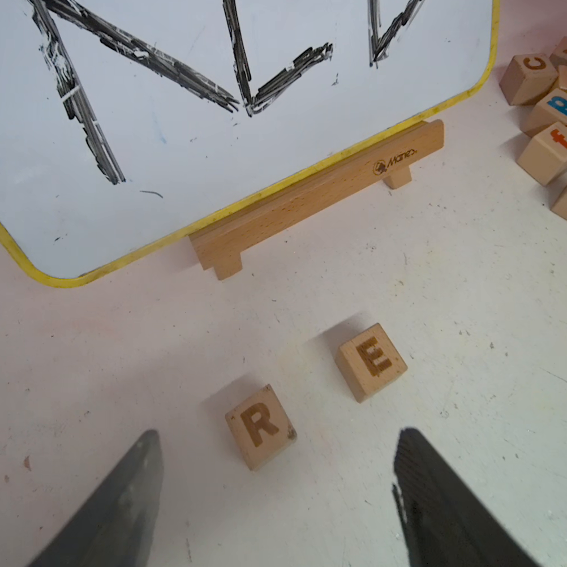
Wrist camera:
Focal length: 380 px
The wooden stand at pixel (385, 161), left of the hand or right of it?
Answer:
right
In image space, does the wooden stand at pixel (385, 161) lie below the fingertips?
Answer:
no
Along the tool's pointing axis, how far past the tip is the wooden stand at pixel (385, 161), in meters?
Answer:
about 0.187 meters
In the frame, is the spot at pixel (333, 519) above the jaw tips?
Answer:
no
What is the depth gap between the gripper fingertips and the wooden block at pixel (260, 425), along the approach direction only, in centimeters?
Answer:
about 7.7 centimeters
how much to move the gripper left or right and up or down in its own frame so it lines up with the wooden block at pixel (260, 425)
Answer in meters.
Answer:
0.010 meters left and 0.088 meters down
